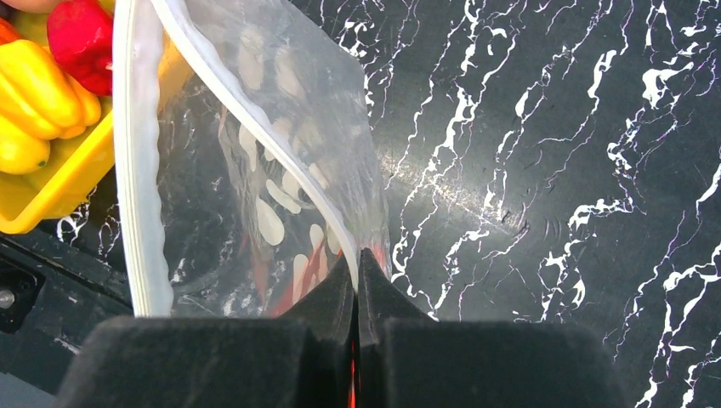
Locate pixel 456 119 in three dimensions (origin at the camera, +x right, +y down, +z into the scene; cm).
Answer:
(9.6, -8.9, 37.2)

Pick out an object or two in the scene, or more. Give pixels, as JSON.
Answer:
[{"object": "zipper", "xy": [136, 170]}, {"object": "zip-top bag", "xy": [288, 153]}]

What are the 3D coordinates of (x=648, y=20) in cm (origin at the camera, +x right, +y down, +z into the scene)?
(28.5, -18.6, 36.2)

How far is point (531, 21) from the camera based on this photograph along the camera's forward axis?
0.37 metres

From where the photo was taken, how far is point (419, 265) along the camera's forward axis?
0.37 meters

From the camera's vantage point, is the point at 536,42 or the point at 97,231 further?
the point at 97,231

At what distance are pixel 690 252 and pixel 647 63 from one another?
0.19 meters

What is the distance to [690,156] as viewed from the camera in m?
0.36

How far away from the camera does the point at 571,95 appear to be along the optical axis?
365 mm

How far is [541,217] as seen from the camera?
0.36 meters

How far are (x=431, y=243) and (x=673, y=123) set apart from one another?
0.870 ft

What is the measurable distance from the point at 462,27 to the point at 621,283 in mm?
300

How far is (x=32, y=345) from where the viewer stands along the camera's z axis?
1.297ft

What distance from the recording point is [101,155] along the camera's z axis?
35.2 cm

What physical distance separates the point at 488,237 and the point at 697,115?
0.773 feet

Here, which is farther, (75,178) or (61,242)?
(61,242)

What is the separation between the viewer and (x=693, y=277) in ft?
1.16

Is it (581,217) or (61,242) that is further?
(61,242)
